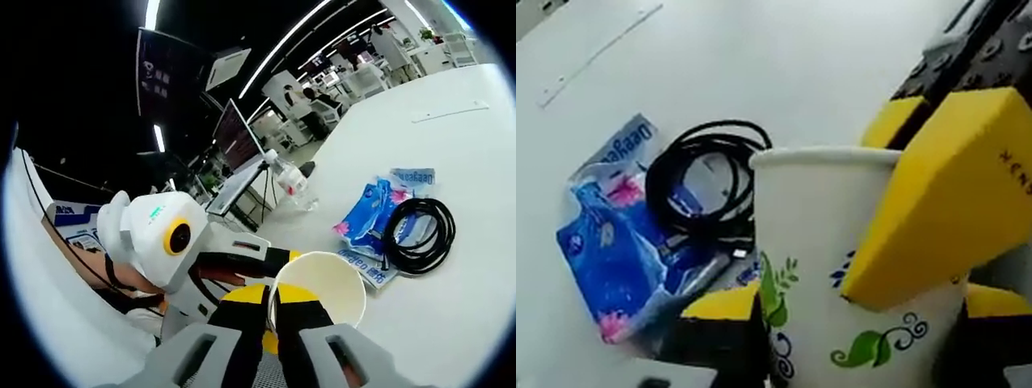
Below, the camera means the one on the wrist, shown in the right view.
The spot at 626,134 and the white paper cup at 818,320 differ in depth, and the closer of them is the white paper cup at 818,320.
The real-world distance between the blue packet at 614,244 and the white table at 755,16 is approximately 0.359 m.
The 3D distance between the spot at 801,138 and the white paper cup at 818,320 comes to 0.221 m.
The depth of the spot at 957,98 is 0.053 m.
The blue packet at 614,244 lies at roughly 0.227 m from the camera.
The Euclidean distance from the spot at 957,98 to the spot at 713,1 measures 0.556 m.
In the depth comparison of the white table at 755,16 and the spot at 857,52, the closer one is the spot at 857,52.
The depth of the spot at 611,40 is 0.500 m.
